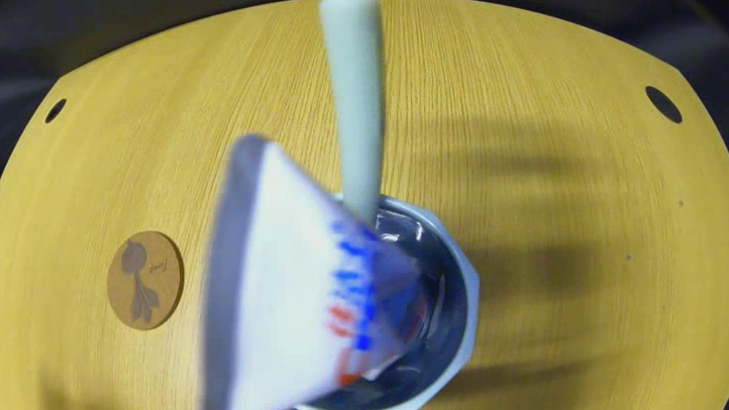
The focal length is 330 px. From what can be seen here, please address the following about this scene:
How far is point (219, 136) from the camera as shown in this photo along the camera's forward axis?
10.06 inches

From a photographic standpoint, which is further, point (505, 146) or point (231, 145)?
point (231, 145)

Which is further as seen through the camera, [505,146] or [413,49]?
[413,49]

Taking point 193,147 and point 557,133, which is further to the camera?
point 193,147

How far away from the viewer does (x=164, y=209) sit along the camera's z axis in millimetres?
235

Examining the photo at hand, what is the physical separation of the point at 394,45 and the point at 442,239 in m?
0.256

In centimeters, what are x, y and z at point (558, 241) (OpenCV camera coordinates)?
(13.3, 2.2, 19.1)

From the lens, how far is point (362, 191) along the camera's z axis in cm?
7.8

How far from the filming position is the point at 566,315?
6.73 inches

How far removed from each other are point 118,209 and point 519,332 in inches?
13.71

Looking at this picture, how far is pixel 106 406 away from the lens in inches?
6.61

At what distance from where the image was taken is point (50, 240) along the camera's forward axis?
0.245 meters

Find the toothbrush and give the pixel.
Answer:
(354, 98)

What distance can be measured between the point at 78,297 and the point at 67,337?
0.057m

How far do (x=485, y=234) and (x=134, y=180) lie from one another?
0.994 ft

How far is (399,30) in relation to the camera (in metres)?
0.285

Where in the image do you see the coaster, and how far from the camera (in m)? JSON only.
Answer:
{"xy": [145, 280], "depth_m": 0.212}

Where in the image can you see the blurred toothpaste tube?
[285, 290]

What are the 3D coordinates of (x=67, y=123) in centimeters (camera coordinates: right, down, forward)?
(-44.3, -17.6, 32.7)

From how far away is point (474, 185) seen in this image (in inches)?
8.37

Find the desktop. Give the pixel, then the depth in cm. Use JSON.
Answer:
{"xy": [589, 290], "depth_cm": 17.5}
